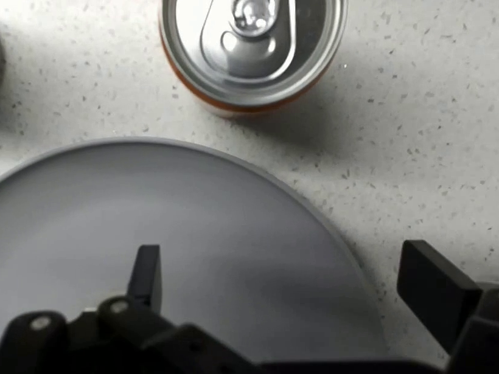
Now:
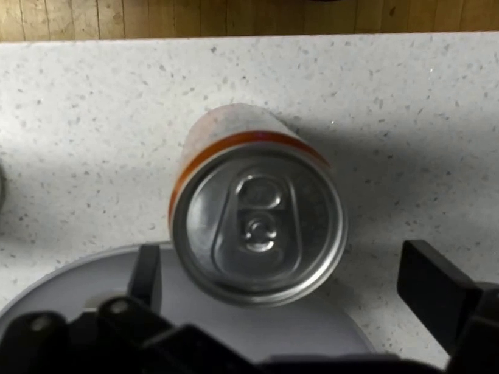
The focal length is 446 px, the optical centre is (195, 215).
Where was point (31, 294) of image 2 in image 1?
[6, 183]
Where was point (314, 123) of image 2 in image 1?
hidden
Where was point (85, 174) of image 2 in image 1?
[85, 64]
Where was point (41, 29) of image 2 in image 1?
hidden
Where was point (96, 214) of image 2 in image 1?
[90, 109]
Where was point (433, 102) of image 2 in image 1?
[440, 22]
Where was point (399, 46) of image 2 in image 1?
out of view
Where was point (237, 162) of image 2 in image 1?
out of view
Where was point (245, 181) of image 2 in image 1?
out of view
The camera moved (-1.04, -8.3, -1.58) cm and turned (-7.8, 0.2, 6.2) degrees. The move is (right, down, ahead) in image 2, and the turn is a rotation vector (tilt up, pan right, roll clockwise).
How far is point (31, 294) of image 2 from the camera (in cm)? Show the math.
Same point in image 1: (6, 183)
Lens distortion: small
With the camera's turn undone = (6, 183) rotated by (7.8, -0.2, -6.2) degrees = (-5, 142)
Parallax in y = 142 − 294 = -152 px
Pixels from centre = 142 − 215 = -73 px
Depth = (focal length × move down − pixels from centre × move ahead) ÷ parallax = (446 × (-8.3) − (-73) × (-1.58)) ÷ (-152) = (-3701.8 − 115.34) ÷ (-152) = -3817.14 ÷ (-152) = 25.1 cm
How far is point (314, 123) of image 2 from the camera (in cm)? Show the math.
Same point in image 1: hidden, so can't triangulate
Depth by eye ≈ 23.0 cm
